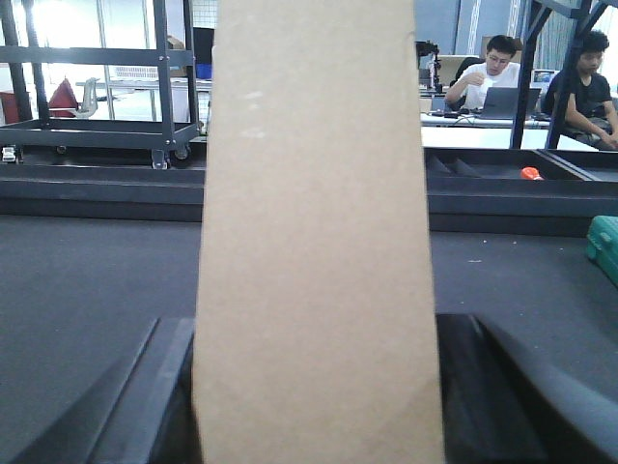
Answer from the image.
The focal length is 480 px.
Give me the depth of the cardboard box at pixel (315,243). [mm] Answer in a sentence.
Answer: Its depth is about 94 millimeters.
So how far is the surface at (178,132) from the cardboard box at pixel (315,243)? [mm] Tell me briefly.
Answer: 1747 millimeters
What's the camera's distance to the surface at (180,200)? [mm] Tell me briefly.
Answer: Maybe 996 millimeters.
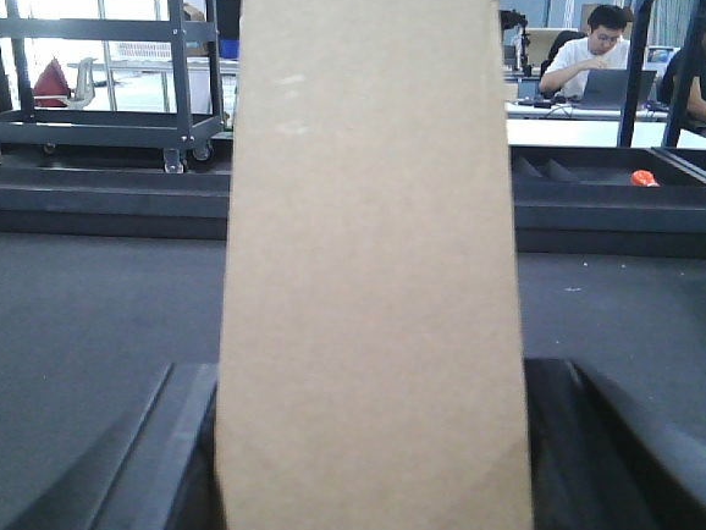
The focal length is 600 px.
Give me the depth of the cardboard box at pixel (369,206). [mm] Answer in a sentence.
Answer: Its depth is about 93 millimeters.
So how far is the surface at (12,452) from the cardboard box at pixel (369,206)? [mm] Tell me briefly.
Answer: 562 millimeters
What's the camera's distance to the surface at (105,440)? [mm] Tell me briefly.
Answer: Maybe 84 millimeters.
